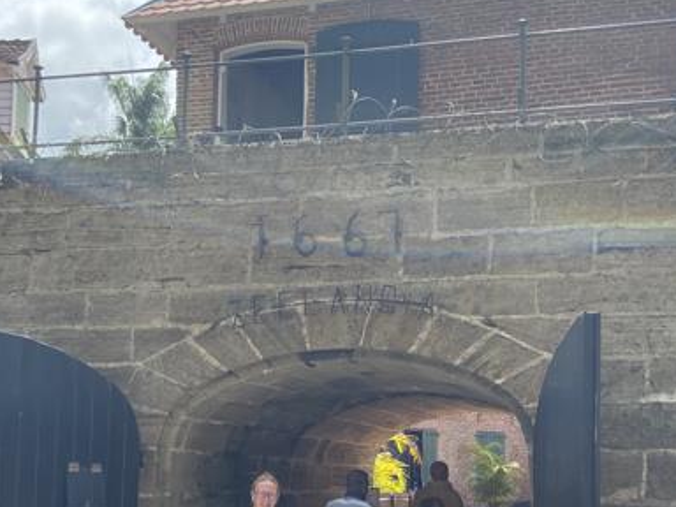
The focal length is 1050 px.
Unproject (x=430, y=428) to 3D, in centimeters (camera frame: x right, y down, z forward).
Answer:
(271, 516, 3069)

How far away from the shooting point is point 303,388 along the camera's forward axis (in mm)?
8715

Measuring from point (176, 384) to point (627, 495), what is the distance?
3.12 meters

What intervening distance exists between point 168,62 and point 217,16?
5.32 feet

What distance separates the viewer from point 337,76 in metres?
13.4

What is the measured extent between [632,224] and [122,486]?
3858 mm

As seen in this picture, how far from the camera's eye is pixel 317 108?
13.4m

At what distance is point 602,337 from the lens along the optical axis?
677cm

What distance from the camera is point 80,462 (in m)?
6.79

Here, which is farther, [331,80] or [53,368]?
[331,80]

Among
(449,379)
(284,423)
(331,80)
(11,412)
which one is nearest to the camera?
(11,412)

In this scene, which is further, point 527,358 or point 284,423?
point 284,423

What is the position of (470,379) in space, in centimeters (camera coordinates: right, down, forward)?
(90, 86, 714)

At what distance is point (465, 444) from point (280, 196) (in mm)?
23426

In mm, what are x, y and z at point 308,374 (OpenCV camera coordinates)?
(-222, 916, 7914)

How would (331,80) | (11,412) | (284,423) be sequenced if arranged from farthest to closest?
(331,80), (284,423), (11,412)

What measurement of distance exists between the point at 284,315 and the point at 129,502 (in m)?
1.70

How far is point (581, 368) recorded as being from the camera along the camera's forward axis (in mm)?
5371

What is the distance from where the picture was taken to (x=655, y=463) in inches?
256

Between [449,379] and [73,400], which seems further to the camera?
[449,379]

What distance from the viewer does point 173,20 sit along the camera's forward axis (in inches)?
551

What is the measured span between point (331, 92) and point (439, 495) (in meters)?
5.97

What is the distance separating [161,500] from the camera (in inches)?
290
